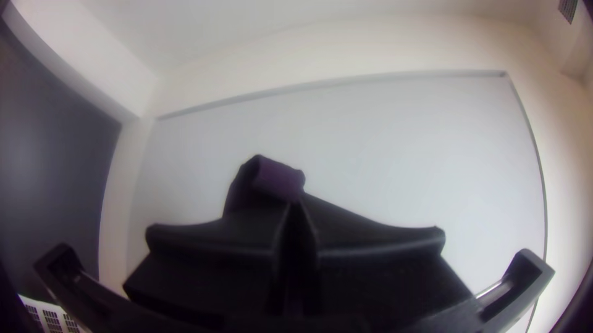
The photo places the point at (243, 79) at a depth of 921 millimetres.
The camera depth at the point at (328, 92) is 745 millimetres.
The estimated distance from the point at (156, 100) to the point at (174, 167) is 628 millimetres.
